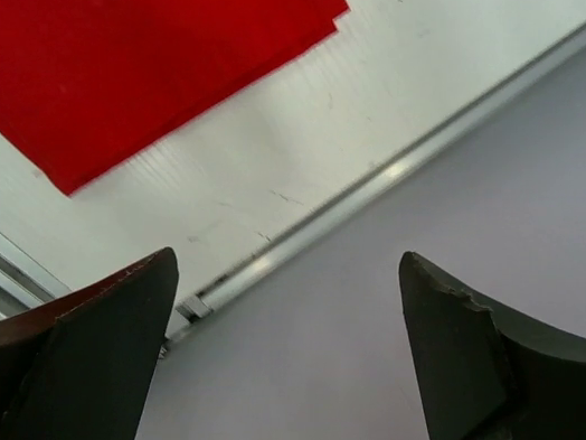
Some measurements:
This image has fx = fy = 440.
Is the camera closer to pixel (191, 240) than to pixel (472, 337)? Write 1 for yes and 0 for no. 0
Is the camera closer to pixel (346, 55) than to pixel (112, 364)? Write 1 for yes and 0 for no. 0
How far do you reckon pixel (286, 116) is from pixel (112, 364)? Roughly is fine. The actual distance between pixel (286, 116) and pixel (112, 364) is close to 18 cm.
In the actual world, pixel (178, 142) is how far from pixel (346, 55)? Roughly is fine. The vector from pixel (178, 142) to pixel (346, 55) has a length of 11 cm.
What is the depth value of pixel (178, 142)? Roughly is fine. Pixel (178, 142) lies at roughly 25 cm from the camera.
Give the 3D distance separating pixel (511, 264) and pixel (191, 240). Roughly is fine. Between pixel (511, 264) and pixel (191, 240), the distance is 19 cm.
